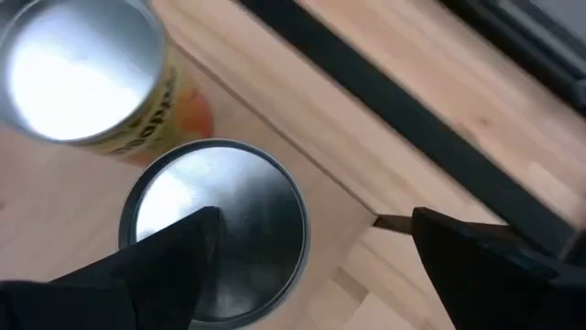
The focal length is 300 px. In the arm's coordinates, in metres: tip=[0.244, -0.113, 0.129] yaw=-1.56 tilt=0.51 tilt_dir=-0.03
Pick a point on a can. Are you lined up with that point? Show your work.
Can: at (221, 173)
Spot straight below the gripper: (299, 214)
Gap right in the image ≈ -0.036 m
Gap up in the image ≈ 0.015 m
Image right, in the arm's axes = (cos(yaw), sin(yaw)) = (cos(-1.56), sin(-1.56)) = (0.011, -1.000)
Image up, in the arm's axes = (-sin(yaw), cos(yaw)) = (1.000, 0.011)
Move = gap right × image right + gap up × image up = -0.036 × (0.011, -1.000) + 0.015 × (1.000, 0.011) = (0.015, 0.036) m
Target = tip + move = (0.244, -0.113) + (0.015, 0.036) = (0.259, -0.077) m
Distance to move = √(0.015² + 0.036²) = 0.039 m
Lined up (within 0.02 m)? 0.039 ≥ 0.02, so no
